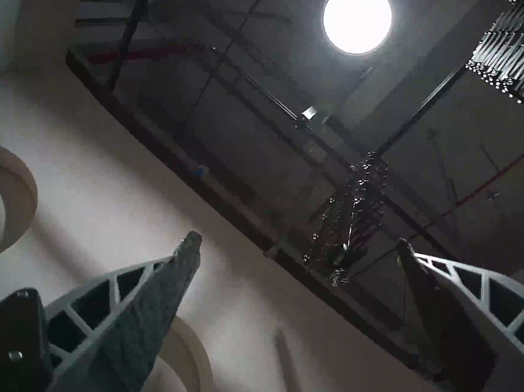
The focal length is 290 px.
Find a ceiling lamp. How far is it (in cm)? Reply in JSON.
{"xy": [356, 18], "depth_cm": 170.8}
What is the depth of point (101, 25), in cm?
322.4
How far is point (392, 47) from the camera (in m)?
2.955
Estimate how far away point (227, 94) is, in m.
3.779
